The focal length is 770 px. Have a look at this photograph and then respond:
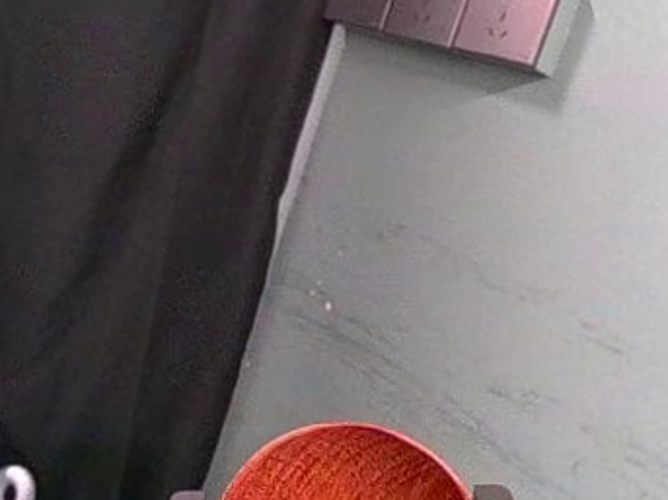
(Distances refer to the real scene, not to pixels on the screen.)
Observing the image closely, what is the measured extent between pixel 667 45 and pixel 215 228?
489 millimetres

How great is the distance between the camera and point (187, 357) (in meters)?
0.89

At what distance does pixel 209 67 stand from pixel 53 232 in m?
0.24

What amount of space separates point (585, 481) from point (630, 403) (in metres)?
0.08

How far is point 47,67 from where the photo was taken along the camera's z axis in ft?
2.43

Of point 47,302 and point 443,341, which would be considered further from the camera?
point 47,302

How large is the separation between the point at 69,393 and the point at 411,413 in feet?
1.33

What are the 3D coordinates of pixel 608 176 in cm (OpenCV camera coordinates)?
(23.3, -6.3, 66.5)

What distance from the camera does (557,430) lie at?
68.1cm

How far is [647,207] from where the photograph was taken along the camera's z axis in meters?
0.64

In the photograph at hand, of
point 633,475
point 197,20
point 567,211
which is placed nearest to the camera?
point 633,475

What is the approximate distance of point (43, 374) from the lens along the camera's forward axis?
86.7 cm

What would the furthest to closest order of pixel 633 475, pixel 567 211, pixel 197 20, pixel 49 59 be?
pixel 197 20 → pixel 49 59 → pixel 567 211 → pixel 633 475

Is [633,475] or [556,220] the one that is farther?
[556,220]

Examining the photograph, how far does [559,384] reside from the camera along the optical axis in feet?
2.24

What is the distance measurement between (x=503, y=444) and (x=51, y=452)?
52.8 cm

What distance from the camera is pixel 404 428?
2.565 feet

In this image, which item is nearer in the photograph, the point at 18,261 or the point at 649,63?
the point at 649,63

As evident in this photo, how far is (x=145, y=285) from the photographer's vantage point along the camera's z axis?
873mm

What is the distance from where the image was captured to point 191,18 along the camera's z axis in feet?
2.59

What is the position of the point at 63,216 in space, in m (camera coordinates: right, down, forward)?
(-0.291, -0.036, 0.807)

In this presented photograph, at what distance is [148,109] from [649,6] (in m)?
0.49

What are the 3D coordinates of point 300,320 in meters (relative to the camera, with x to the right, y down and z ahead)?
(-0.039, 0.080, 0.879)
